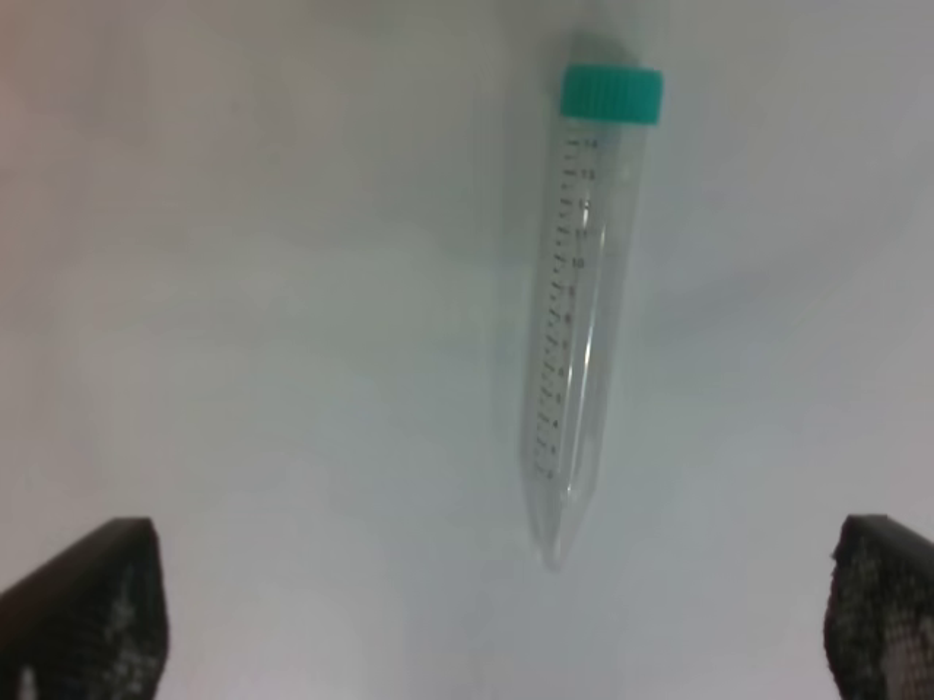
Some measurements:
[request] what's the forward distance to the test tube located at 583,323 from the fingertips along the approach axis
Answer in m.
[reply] 0.102
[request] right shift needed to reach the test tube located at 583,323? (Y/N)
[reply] Y.
